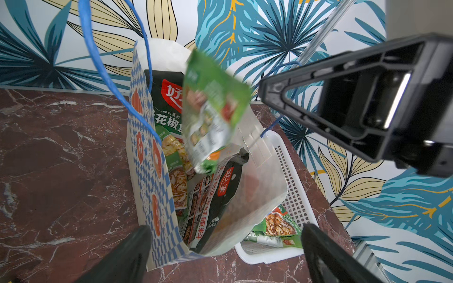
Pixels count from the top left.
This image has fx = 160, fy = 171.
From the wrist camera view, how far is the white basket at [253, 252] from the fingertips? about 31cm
